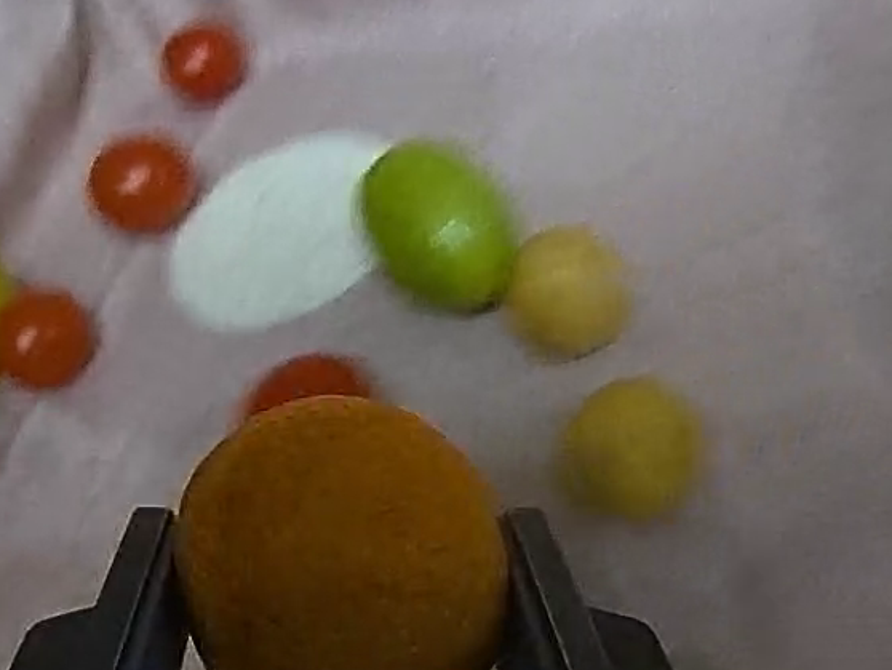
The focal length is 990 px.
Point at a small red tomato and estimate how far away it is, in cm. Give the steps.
Position in the image: (45, 335)
Endpoints: (43, 290), (43, 389)
Size in the image = 389 - 290 = 99 px
Physical size ≈ 2.6 cm
Distance from the camera = focal length × physical size / size in the image = 990 × 2.6 / 99 = 26.0 cm
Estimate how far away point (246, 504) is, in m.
0.106
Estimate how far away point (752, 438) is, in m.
0.173
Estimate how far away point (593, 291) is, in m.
0.200
